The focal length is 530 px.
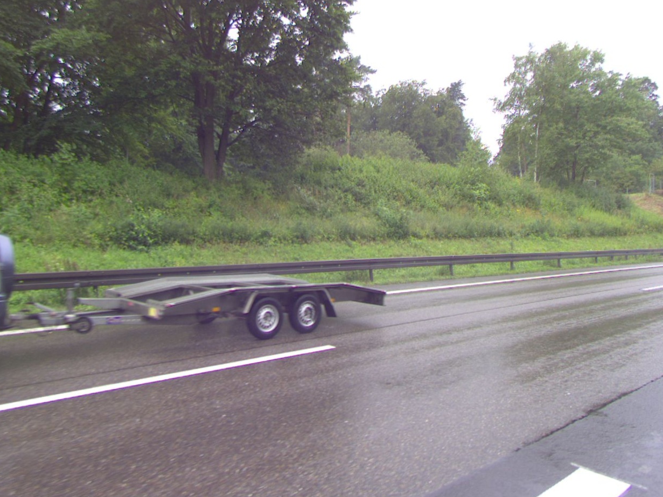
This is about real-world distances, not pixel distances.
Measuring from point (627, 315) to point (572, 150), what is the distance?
35640 millimetres

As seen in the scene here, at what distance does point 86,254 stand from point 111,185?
16.7 ft

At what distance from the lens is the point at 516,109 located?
132ft

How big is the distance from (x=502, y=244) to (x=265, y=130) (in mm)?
11750

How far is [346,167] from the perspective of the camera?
26872mm

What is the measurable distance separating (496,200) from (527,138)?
10.7 m

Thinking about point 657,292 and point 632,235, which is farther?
point 632,235

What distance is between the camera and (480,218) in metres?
25.3

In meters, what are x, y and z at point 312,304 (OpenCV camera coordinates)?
(-0.30, 0.81, 8.04)

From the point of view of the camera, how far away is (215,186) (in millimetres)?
21052

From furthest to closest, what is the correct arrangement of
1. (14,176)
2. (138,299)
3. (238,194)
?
(238,194)
(14,176)
(138,299)

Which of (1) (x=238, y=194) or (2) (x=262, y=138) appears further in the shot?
(2) (x=262, y=138)

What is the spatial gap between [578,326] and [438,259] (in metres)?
9.29

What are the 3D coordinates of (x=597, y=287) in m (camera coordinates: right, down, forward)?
(7.20, 0.99, 14.92)

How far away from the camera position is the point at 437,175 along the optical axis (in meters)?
29.4

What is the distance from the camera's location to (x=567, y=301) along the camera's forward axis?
39.5 feet

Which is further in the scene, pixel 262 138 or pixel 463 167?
pixel 463 167

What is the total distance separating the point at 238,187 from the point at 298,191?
111 inches

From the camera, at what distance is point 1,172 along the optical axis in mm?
14655

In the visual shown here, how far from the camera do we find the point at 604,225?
111 feet

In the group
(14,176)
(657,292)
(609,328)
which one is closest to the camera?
(609,328)

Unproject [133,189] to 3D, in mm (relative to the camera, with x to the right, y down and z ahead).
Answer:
(-6308, -1813, 16732)

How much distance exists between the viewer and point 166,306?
280 inches
